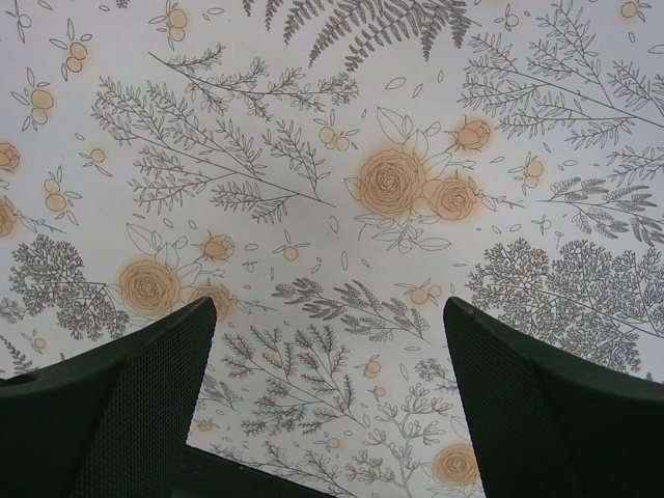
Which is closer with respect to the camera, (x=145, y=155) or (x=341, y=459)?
(x=145, y=155)

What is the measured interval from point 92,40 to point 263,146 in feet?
0.367

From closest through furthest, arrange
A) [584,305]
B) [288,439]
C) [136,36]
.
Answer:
[136,36]
[584,305]
[288,439]

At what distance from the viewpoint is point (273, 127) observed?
0.243 meters

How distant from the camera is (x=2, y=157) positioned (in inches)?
9.72

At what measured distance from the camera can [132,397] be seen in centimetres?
8.8

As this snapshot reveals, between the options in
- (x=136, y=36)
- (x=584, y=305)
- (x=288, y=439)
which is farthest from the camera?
(x=288, y=439)

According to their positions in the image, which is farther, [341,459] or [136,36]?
[341,459]

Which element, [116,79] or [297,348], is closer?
[116,79]

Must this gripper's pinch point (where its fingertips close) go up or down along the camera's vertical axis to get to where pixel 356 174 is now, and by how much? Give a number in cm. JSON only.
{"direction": "up", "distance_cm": 6.7}

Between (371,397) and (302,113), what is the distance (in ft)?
0.651

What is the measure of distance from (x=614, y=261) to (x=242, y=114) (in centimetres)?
25.6

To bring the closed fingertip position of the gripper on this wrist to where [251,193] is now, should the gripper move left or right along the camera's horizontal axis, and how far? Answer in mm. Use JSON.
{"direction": "left", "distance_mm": 49}

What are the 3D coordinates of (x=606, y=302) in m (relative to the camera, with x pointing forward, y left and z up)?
(0.273, -0.185, -0.033)

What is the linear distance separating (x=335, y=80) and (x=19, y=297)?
0.252m

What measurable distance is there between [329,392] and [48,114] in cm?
25.3

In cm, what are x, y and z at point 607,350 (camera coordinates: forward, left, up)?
(28.2, -19.2, -6.7)

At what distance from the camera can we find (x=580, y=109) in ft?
0.789

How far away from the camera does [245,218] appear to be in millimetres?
257

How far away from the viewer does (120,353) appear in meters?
0.092

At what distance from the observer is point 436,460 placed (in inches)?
12.05

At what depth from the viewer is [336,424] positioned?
0.976 ft

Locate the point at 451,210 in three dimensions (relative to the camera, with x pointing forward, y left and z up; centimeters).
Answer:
(25.6, -7.5, 2.7)

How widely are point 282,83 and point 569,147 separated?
0.580 feet

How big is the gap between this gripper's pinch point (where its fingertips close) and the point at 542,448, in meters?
0.084

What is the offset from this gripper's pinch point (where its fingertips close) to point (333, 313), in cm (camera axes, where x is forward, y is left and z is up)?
(12.5, -0.2, -2.1)

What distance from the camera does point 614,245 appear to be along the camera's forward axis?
0.262 metres
